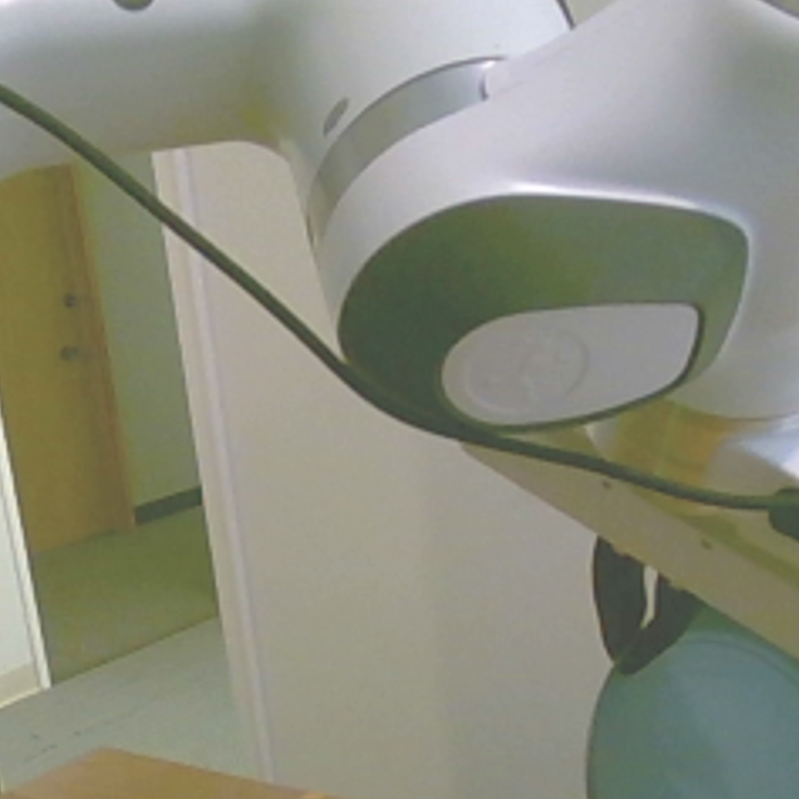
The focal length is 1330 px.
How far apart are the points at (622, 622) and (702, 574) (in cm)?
7.9
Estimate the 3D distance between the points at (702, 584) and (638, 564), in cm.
3.8
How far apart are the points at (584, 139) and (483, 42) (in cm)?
5.2
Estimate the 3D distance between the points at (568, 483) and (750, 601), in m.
0.084
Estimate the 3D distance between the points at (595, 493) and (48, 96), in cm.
25.3
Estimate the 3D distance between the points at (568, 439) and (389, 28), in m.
0.190
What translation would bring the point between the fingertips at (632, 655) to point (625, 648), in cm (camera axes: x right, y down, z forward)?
-0.5, -0.3, -0.8
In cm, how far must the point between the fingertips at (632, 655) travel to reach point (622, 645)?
2.1
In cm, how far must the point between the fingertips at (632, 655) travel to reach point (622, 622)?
4.0
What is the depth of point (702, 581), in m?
0.512
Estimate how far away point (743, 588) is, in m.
0.498
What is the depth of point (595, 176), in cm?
33.4
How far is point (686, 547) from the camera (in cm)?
50.5
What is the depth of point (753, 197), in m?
0.341
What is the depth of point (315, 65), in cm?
39.0
